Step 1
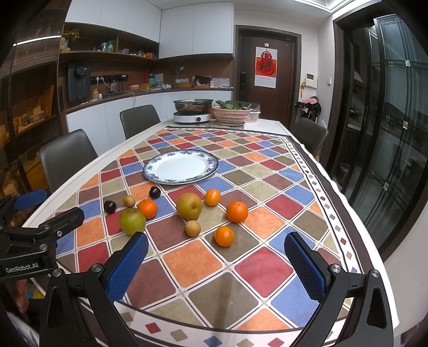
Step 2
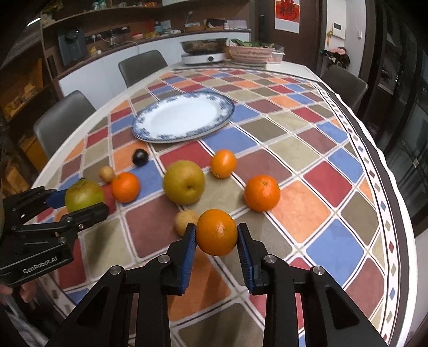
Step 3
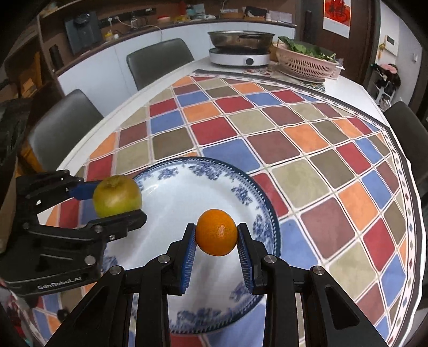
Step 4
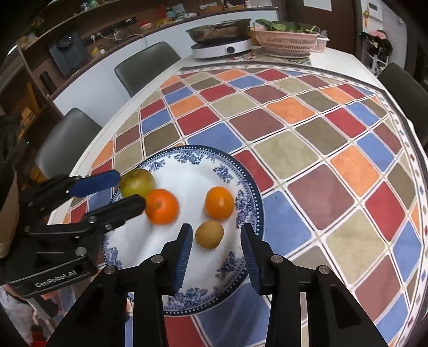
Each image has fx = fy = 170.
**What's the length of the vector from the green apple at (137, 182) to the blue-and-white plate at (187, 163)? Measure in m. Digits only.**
0.072

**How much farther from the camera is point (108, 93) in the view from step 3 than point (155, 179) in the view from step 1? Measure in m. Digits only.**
0.316

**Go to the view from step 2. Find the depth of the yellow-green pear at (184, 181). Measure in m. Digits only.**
0.161

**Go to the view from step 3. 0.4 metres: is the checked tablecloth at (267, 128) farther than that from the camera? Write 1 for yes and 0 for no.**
0

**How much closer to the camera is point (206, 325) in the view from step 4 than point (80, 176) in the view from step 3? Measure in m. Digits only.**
0.129

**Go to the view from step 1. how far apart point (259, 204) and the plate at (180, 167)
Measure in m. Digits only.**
0.252

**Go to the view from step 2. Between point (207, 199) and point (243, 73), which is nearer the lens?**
point (207, 199)

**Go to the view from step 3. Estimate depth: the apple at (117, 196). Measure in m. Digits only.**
0.122

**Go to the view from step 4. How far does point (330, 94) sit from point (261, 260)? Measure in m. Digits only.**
0.369

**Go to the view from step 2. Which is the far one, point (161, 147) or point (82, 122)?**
point (82, 122)

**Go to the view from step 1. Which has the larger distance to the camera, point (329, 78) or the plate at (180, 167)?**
point (329, 78)

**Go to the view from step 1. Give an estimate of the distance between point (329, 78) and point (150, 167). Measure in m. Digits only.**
2.216

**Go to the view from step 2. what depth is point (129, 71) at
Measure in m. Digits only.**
0.684

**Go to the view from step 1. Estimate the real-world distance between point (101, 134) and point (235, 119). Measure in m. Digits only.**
1.017

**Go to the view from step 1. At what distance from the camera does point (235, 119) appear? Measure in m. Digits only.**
0.903

